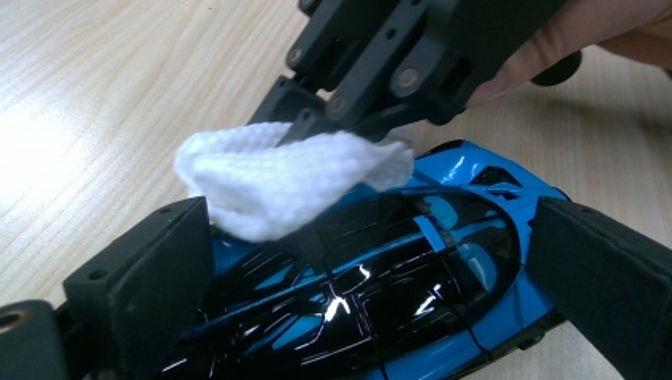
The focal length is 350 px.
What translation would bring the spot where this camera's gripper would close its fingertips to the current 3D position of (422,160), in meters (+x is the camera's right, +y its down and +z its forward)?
(0.019, -0.018, 0.003)

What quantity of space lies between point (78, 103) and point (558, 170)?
0.226m

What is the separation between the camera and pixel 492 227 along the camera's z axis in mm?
104

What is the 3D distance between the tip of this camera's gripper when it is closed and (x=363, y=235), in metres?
0.024

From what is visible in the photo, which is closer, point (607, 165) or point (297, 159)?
point (297, 159)

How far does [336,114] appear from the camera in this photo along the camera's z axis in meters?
0.098

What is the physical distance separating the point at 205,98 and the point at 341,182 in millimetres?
115

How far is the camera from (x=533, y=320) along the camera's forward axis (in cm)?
8.9

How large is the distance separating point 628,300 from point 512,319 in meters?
0.032

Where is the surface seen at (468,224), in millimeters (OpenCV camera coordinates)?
(40, 10, 104)

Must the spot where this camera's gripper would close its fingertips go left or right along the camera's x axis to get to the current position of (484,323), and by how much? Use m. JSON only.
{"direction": "right", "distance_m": 0.028}

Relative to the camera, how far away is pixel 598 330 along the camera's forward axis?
68 millimetres

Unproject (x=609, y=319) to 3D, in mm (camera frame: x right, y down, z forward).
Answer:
(52, 25, 65)

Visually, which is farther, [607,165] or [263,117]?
[607,165]

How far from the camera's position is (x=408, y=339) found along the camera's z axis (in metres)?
0.081

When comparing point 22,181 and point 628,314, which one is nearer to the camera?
point 628,314

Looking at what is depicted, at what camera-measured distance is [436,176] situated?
0.115m

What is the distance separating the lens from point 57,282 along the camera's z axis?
0.116 metres

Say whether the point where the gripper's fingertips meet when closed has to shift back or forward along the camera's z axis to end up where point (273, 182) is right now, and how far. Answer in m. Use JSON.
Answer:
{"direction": "back", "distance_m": 0.024}

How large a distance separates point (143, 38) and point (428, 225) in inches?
7.90

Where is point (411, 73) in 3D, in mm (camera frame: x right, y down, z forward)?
(19, -29, 86)

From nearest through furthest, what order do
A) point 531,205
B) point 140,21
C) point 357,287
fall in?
point 357,287 < point 531,205 < point 140,21

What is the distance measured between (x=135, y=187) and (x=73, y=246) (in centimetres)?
3.0

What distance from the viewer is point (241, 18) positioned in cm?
21.4

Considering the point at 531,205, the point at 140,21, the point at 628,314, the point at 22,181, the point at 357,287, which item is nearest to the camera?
the point at 628,314

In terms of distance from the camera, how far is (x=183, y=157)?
106 millimetres

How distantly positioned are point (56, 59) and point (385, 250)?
213 mm
